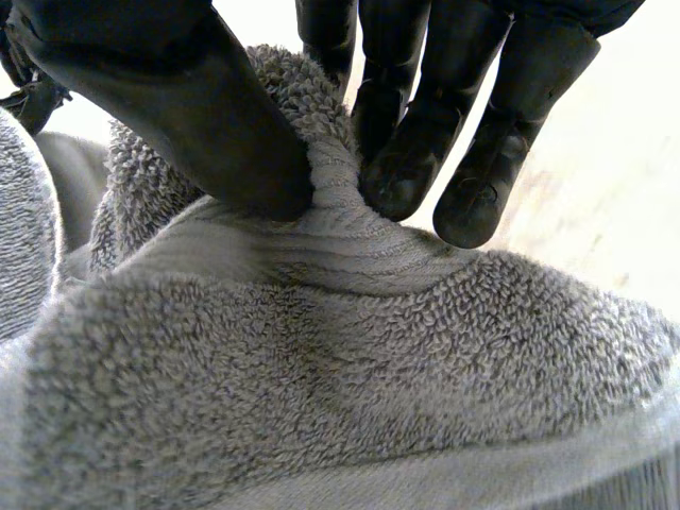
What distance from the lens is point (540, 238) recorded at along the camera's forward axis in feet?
1.87

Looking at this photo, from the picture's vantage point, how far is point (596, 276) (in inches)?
20.75

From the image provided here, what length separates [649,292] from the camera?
48.7 centimetres

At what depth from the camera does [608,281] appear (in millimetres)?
519
